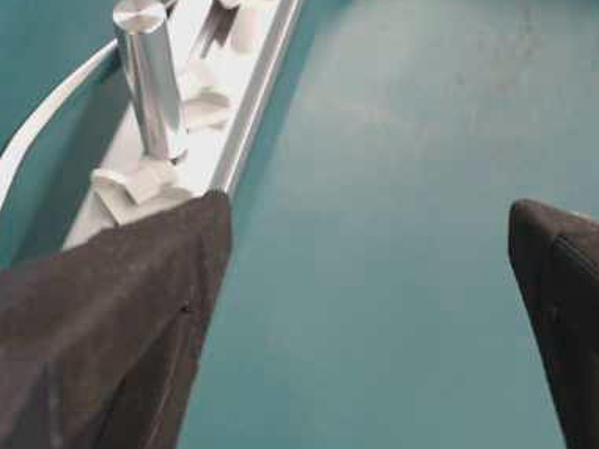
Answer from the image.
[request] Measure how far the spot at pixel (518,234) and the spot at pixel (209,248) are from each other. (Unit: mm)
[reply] Around 49 millimeters.
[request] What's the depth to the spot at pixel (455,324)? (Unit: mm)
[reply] Around 269 millimeters.
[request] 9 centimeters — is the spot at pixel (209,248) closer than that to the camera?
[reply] No.
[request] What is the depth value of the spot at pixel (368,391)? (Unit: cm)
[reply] Around 26.0 centimeters.
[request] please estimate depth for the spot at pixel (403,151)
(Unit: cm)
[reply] Around 29.7 centimeters.
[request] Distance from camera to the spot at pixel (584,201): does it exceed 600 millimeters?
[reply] No.
